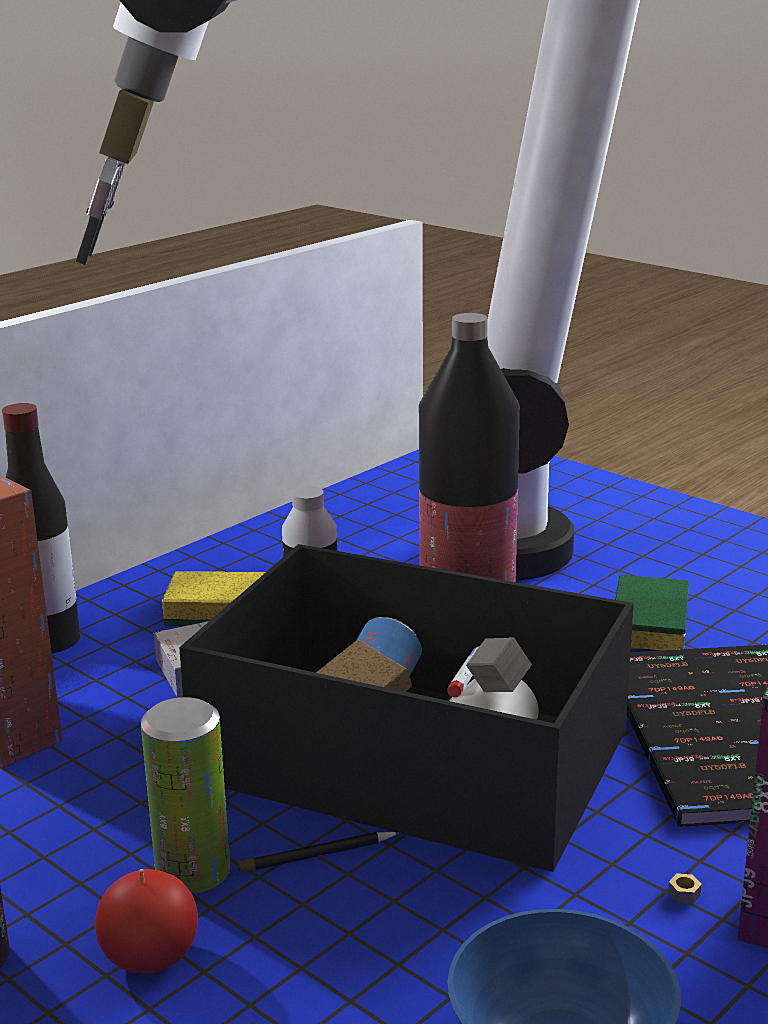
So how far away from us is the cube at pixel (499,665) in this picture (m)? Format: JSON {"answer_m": 1.049}
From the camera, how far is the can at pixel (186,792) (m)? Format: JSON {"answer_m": 0.951}
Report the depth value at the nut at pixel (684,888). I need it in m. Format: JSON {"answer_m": 0.989}
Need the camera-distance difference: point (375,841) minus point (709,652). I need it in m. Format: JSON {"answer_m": -0.232}
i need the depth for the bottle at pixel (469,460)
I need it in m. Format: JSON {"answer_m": 1.203}
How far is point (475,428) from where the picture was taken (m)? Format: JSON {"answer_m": 1.191}
